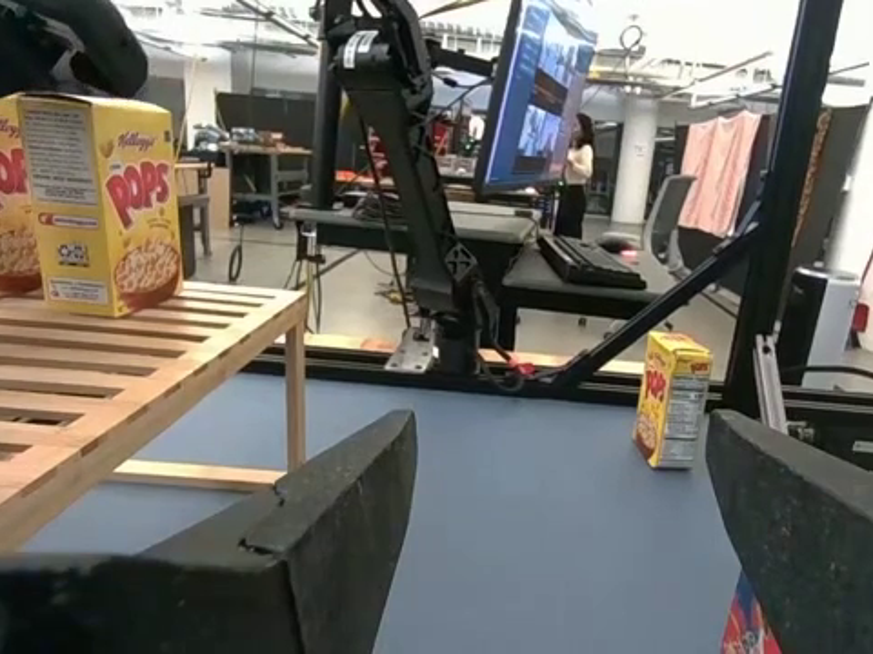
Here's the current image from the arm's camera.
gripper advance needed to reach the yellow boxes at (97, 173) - 233 millimetres
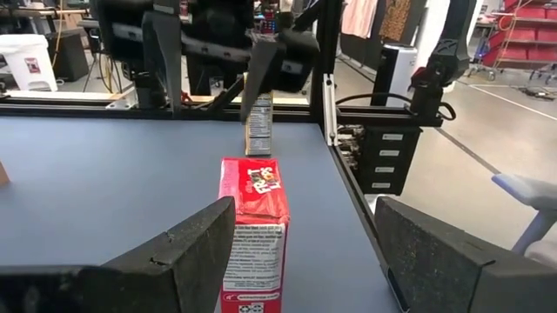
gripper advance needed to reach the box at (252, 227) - 36 millimetres
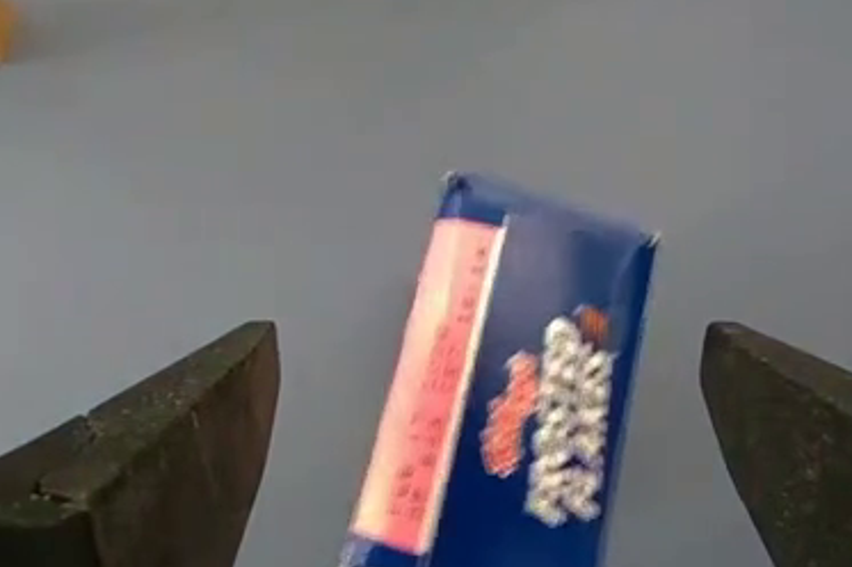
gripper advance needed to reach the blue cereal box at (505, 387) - 13 millimetres
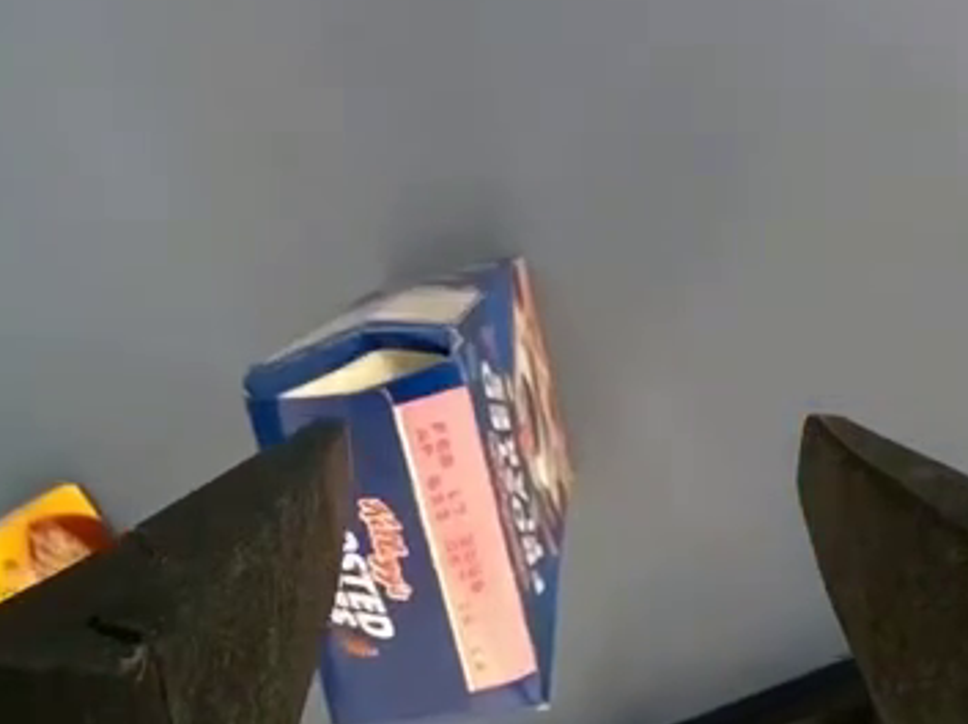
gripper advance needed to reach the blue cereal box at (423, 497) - 39 millimetres
